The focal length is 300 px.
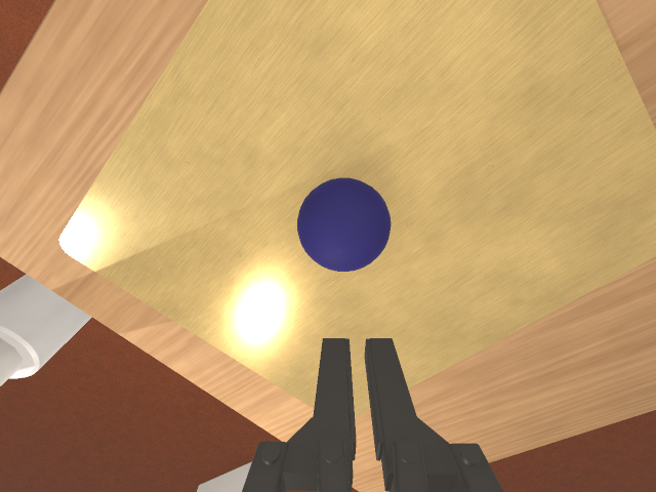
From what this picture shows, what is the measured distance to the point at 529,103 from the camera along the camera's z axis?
0.206 meters

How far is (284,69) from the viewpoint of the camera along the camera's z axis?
0.659 ft

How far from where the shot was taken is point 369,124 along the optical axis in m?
0.216

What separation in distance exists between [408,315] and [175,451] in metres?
2.524

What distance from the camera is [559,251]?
26.1 centimetres

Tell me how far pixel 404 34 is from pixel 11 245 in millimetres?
372

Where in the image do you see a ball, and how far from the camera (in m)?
(343,224), 0.185 m

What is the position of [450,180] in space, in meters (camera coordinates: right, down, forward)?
(0.095, -0.050, 0.234)

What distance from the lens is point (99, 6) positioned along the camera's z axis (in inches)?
7.42

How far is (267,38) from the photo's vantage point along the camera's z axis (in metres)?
0.193

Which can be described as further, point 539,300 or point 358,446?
point 358,446

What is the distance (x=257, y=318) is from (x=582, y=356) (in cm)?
34.7

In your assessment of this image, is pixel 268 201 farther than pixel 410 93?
Yes

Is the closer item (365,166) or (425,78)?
(425,78)

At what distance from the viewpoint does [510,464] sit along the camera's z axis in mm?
2053

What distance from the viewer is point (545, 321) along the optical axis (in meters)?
0.302

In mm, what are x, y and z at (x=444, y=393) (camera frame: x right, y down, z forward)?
(138, 175, 361)

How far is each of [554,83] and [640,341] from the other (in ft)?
0.950
